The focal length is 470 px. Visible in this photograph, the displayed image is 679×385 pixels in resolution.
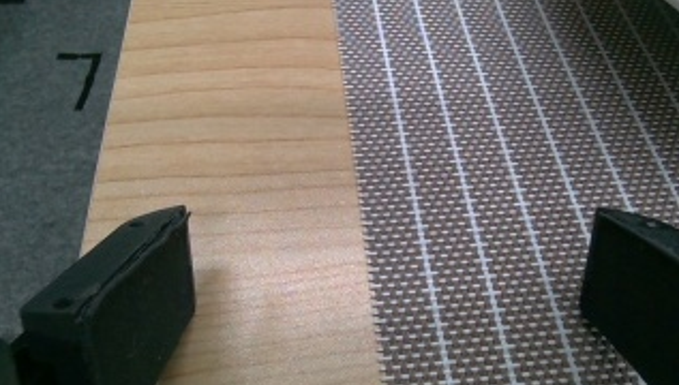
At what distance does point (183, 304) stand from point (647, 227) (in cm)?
8.2

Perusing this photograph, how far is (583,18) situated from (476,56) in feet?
0.127

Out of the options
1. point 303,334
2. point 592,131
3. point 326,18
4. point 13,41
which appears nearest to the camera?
point 303,334

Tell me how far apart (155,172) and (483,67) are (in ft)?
0.303

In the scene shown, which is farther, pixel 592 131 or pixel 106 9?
pixel 106 9

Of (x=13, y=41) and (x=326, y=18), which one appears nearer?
(x=326, y=18)

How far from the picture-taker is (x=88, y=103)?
98.0 cm

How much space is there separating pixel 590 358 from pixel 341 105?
0.082 meters

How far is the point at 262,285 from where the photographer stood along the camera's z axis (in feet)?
0.332

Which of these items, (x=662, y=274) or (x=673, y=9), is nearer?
(x=662, y=274)

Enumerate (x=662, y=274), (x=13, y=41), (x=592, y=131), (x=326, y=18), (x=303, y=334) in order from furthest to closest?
(x=13, y=41) → (x=326, y=18) → (x=592, y=131) → (x=303, y=334) → (x=662, y=274)

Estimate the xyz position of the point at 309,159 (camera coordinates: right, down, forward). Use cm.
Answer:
(-0.7, -0.8, 11.7)

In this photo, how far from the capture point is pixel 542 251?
0.103 m

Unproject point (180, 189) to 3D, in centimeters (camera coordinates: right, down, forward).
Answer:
(-3.8, -0.1, 11.3)

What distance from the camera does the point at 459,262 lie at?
103mm

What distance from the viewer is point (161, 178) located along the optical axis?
0.375 feet

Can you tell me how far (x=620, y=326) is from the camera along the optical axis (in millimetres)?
78

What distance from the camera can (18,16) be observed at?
1114mm

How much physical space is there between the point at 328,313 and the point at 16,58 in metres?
1.233

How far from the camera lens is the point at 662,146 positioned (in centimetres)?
11.7

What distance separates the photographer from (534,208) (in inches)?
4.28

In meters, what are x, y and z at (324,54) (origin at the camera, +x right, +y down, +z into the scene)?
(-0.004, -0.039, 0.134)

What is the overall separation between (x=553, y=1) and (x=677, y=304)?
0.364 ft
